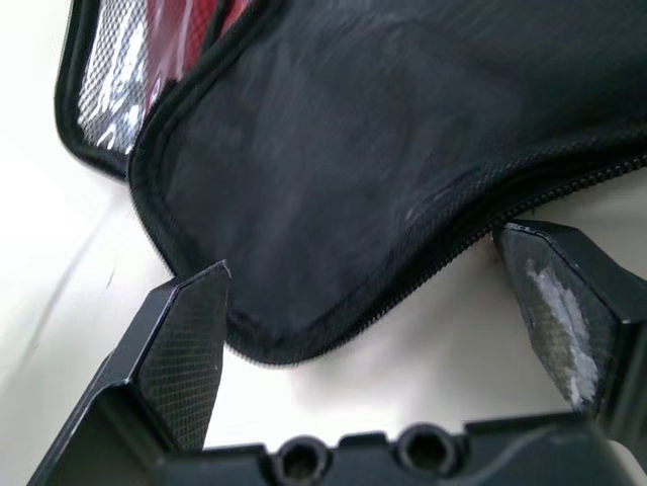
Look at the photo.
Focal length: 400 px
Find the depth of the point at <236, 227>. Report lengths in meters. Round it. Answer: 0.14m
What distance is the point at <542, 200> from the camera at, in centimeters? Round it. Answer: 9cm
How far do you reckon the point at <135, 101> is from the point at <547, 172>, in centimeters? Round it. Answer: 19cm
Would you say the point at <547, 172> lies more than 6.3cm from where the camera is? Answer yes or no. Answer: yes
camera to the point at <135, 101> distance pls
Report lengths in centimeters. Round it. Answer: 20cm
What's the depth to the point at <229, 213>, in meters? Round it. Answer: 0.15m
